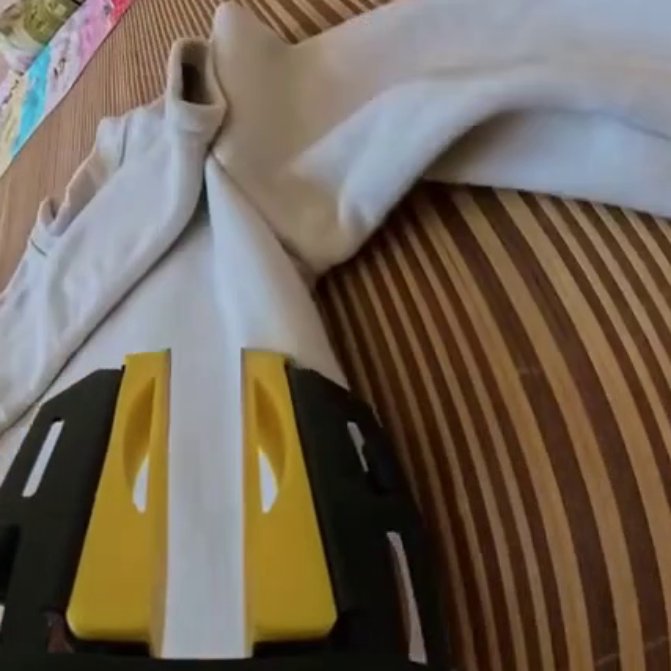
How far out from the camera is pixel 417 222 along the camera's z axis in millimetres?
185

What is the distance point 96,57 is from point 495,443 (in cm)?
73.2

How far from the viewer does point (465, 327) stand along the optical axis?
6.40 inches

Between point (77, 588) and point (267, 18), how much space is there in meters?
0.372

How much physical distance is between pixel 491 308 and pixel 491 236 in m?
0.028

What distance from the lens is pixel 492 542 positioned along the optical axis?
13.7cm

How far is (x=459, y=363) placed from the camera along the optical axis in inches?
6.31

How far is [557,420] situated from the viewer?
5.47 inches

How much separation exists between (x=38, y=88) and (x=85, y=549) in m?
1.077

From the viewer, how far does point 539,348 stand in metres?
0.148

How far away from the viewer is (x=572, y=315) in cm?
14.5

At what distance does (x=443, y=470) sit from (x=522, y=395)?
37mm

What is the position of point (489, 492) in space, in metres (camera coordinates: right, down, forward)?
(0.054, 0.050, 0.143)

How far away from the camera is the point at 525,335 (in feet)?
0.496

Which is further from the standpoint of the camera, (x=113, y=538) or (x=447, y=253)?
(x=447, y=253)

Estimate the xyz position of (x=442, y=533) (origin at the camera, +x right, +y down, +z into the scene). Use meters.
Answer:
(0.040, 0.067, 0.146)

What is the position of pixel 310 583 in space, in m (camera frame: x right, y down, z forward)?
(-0.002, 0.039, 0.064)

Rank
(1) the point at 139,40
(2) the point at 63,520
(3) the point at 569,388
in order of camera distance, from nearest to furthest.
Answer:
(2) the point at 63,520 → (3) the point at 569,388 → (1) the point at 139,40

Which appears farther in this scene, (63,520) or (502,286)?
(502,286)

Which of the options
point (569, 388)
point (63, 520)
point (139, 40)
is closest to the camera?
point (63, 520)

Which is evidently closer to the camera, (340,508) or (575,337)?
(340,508)

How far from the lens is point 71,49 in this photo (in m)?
0.688

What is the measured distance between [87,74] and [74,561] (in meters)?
0.734
